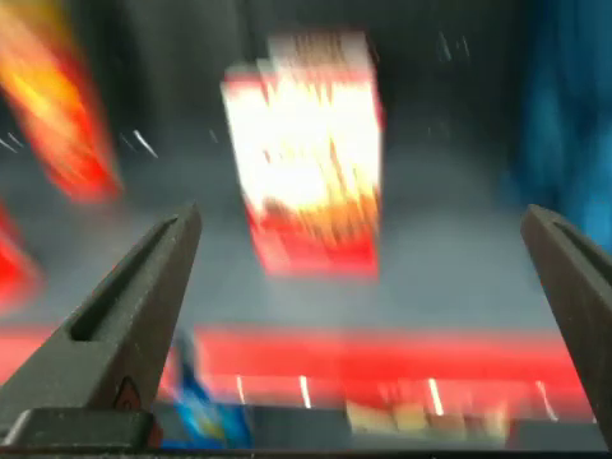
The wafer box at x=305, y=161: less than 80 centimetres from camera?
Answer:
Yes
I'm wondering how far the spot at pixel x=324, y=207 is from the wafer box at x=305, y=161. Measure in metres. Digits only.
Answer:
0.043
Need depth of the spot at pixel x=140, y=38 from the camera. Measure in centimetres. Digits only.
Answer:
50.2
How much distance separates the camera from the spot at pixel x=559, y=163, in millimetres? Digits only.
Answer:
372
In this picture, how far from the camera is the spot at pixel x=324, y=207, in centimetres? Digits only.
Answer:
33.6
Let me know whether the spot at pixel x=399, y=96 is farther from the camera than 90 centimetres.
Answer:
No
